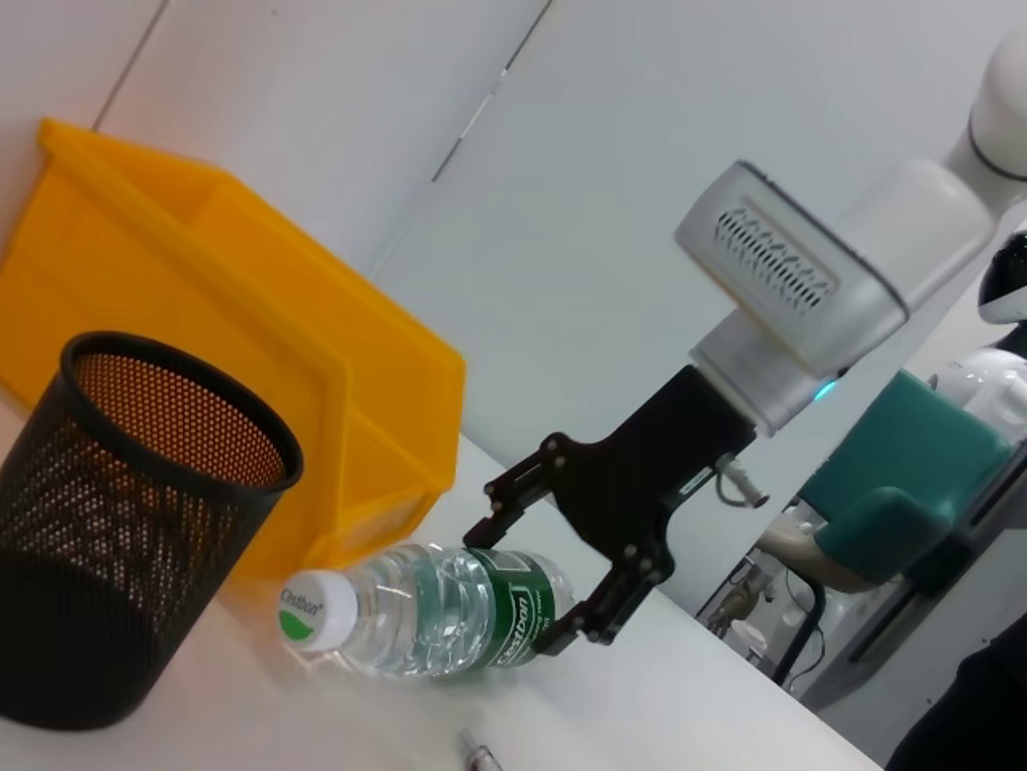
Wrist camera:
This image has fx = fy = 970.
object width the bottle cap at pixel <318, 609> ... 3.1 centimeters
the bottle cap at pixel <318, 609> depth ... 38.6 centimeters
